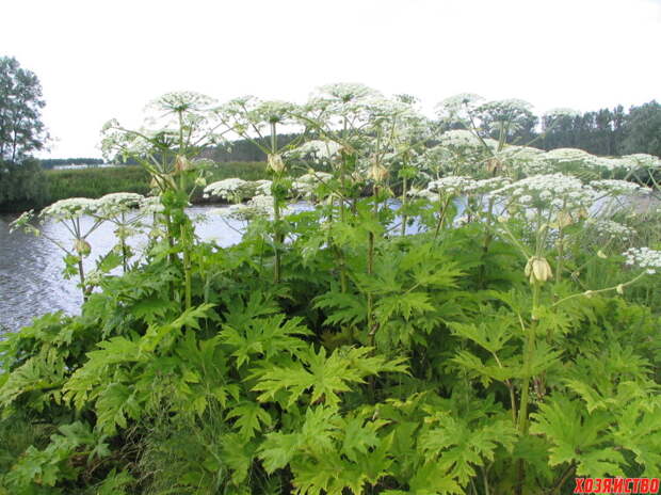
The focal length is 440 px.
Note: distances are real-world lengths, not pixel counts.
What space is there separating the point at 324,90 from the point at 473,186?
1.43 meters

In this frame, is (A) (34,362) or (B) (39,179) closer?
(A) (34,362)

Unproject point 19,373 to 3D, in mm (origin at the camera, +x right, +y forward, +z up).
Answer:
(-2411, 3447, -980)

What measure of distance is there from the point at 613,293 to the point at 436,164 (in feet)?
8.00

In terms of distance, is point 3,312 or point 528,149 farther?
point 3,312

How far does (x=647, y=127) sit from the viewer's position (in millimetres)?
23422

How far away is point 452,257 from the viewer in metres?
3.49

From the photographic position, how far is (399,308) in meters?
2.87

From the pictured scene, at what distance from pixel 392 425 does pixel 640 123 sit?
26883mm

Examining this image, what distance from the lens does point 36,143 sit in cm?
2878

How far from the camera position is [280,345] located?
2.83 meters

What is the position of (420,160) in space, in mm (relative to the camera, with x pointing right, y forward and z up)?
(1070, 5277, 1032)

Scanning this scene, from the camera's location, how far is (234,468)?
262 cm

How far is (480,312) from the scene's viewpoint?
10.1ft

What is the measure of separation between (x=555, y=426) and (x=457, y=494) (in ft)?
1.82

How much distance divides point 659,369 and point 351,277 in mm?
2688

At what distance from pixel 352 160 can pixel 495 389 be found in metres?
1.94

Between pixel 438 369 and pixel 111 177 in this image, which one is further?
pixel 111 177

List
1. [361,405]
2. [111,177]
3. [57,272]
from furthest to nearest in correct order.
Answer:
1. [111,177]
2. [57,272]
3. [361,405]

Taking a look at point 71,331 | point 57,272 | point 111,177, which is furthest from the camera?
point 111,177

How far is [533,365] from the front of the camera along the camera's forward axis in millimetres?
2316

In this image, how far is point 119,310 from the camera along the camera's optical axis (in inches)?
125

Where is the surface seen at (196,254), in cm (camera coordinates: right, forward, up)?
(-98, 324, -5)
